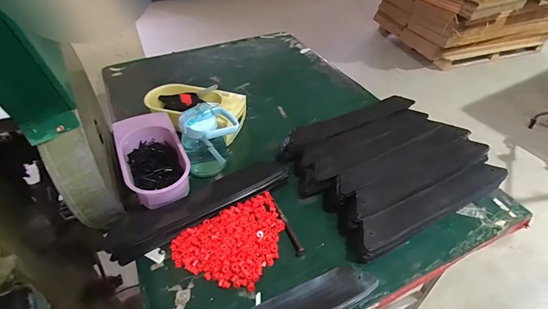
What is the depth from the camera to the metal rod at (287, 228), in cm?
70.9
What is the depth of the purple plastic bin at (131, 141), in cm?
78.5
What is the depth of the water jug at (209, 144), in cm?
82.7
